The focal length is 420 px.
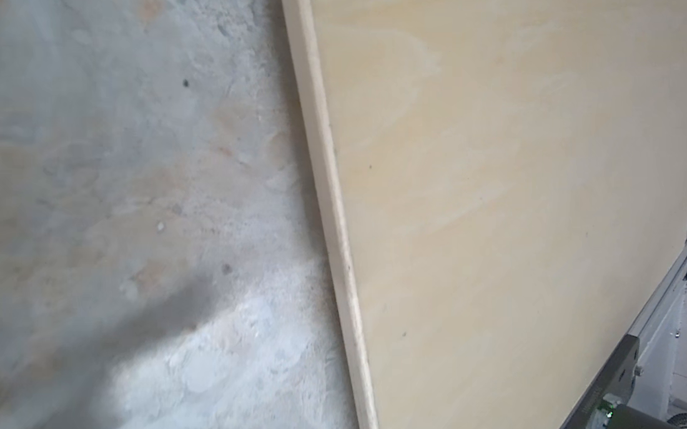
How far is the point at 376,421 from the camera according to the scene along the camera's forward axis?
16.0cm

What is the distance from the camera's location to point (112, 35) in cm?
8.3

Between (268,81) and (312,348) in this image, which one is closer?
(268,81)

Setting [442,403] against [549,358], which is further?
[549,358]

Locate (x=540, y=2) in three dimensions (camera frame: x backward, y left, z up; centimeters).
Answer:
(-18.1, -8.0, 8.1)

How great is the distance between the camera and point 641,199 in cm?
33.9

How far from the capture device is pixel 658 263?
430mm

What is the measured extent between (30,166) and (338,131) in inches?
3.01

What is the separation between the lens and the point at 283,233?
0.12 meters

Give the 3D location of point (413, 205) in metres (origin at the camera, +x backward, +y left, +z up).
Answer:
(-0.152, -0.024, 0.002)

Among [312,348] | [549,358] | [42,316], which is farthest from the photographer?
[549,358]

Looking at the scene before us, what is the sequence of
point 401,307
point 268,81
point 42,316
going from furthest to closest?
point 401,307 → point 268,81 → point 42,316

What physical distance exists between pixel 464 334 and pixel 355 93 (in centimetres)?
11.9

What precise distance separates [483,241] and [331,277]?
84 mm

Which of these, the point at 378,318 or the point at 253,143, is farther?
the point at 378,318

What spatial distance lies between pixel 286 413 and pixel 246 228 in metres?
0.06

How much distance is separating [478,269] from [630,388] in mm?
334

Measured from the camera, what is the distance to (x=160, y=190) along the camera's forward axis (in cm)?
9.4

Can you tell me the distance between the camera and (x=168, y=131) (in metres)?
0.09

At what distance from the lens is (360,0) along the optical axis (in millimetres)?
120

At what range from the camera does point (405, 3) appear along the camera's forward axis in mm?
132

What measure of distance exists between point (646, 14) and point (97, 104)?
1.008 ft

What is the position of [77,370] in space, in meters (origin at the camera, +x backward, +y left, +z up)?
(-0.087, 0.059, -0.032)
